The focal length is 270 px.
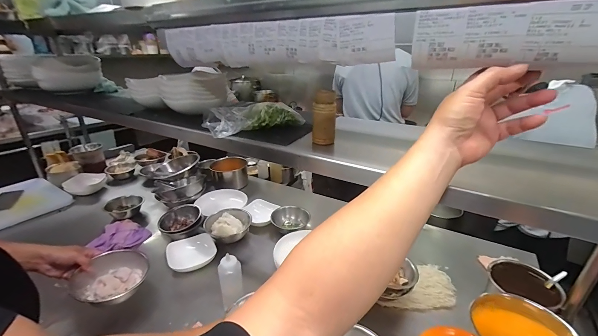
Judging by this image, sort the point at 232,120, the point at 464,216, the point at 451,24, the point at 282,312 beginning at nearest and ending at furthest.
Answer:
the point at 282,312
the point at 451,24
the point at 232,120
the point at 464,216

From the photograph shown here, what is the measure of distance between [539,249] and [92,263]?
173.8 cm

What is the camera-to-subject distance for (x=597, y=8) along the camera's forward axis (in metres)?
0.25

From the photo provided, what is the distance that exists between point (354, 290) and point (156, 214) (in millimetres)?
1202

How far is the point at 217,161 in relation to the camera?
140.3 cm

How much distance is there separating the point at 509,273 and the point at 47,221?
1.74 m

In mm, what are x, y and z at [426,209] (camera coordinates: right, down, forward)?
(138, 44, 294)

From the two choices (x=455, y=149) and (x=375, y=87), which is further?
(x=375, y=87)

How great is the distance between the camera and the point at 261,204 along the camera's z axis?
1160 millimetres

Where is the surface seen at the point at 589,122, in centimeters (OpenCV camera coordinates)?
(123.9, -19.4, 116.0)

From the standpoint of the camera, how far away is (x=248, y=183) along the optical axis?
1441 millimetres

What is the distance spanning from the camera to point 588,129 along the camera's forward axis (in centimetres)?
116.3

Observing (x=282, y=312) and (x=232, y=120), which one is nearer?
(x=282, y=312)

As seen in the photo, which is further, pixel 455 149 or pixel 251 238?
pixel 251 238

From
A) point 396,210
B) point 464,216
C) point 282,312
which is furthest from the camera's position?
point 464,216

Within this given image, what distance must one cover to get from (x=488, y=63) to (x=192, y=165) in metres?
1.29

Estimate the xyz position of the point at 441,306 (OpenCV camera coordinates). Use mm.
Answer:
(391, 381, 747)

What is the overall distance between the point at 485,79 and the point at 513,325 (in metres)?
0.60

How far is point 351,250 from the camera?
253 mm

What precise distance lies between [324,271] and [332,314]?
0.04 m

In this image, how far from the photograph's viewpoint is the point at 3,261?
0.59m

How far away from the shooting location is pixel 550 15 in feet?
0.89

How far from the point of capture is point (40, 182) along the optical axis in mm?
1465
